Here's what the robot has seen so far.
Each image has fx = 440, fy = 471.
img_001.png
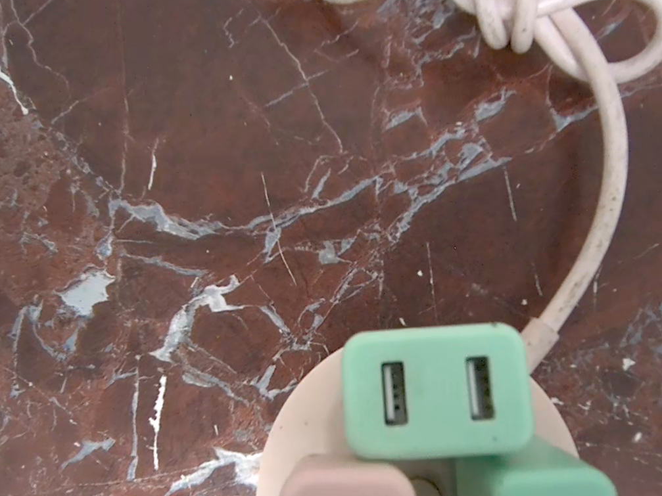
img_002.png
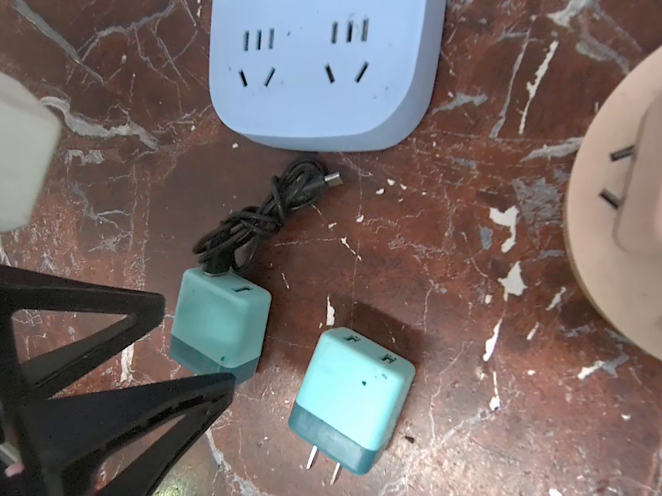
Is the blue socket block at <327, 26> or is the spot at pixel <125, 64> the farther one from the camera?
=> The spot at pixel <125, 64>.
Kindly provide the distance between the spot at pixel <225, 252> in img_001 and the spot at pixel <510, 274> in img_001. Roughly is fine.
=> 111 mm.
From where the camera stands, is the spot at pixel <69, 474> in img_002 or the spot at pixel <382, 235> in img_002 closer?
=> The spot at pixel <69, 474> in img_002.
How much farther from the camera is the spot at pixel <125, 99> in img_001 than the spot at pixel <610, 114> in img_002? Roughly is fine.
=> 55 mm.
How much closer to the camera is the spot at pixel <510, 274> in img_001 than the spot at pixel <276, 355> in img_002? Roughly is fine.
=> 56 mm.
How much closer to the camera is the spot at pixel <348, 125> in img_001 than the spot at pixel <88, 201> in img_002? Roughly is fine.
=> 106 mm.
